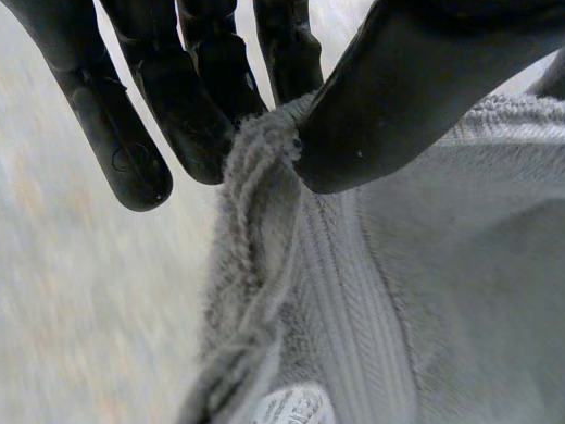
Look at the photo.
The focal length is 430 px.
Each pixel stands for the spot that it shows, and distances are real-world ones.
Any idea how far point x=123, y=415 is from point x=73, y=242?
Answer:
Approximately 22.5 cm.
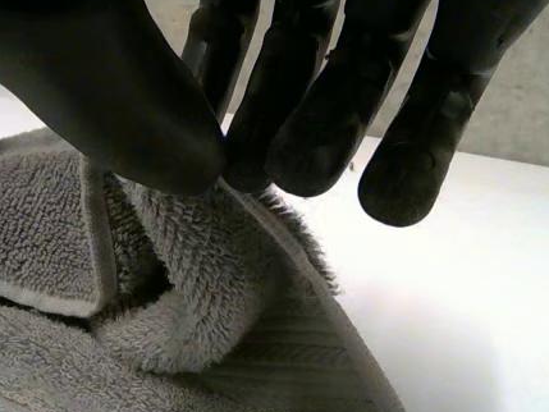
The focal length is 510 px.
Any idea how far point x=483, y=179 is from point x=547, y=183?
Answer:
Approximately 7.0 cm.
